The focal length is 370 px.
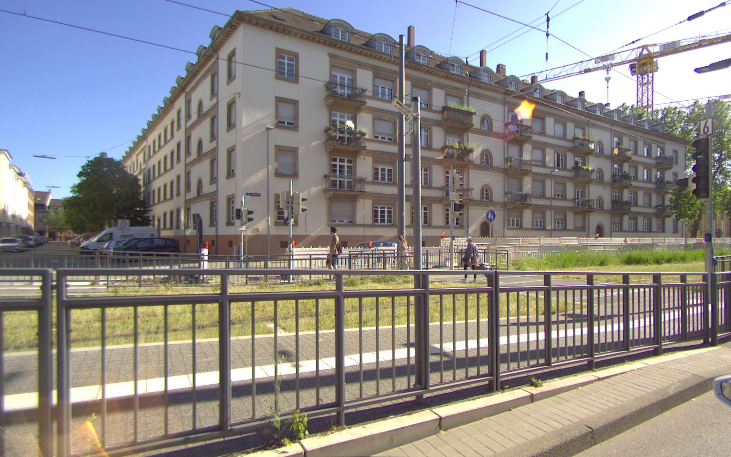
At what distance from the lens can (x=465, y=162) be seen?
109 ft

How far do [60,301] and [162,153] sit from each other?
40.4 m

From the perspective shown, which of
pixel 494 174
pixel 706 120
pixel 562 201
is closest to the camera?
pixel 706 120

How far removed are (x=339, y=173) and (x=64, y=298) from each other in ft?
64.5

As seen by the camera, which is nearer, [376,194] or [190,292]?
[190,292]

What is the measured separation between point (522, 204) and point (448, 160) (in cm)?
1033

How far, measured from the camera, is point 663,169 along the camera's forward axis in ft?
173

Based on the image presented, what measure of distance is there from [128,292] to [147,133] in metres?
50.4

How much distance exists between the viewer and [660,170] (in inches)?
2055

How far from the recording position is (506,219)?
36534mm

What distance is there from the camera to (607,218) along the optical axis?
45.4 meters

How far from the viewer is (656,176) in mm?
50696

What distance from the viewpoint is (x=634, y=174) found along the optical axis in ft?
160

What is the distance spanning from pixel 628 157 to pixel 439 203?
105 feet

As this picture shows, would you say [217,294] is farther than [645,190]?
No

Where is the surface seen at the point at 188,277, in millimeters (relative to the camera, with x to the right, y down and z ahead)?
(-5772, 1418, 12039)

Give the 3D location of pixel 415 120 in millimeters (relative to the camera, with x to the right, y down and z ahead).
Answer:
(345, -785, 2759)

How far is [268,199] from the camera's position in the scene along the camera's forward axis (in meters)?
24.9

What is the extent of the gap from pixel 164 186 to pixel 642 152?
199ft

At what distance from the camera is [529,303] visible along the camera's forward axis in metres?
7.54

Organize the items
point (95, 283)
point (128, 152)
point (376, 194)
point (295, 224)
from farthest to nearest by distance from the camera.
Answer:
point (128, 152)
point (376, 194)
point (295, 224)
point (95, 283)

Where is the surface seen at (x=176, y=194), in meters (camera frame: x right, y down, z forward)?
(-19.05, -3.56, 37.21)

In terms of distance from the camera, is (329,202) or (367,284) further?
(329,202)
